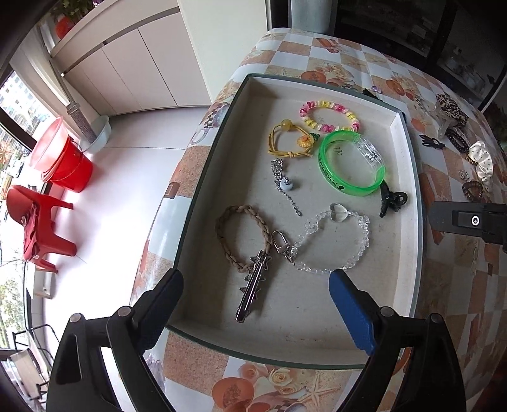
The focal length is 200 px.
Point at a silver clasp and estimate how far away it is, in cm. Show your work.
Location: (284, 248)
Endpoints: (274, 230), (291, 263)
Size in pixels = sqrt((291 - 274)**2 + (263 - 230)**2) = 37 px
True size ~ 3.3 cm
Depth = focal length * true size / size in pixels = 200 * 3.3 / 37 = 17.8 cm
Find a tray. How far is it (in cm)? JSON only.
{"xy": [294, 326], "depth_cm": 15.0}
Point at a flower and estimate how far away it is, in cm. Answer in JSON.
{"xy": [250, 371], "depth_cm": 14.2}
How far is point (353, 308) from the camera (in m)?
0.075
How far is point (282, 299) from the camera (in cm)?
15.8
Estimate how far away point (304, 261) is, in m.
0.165
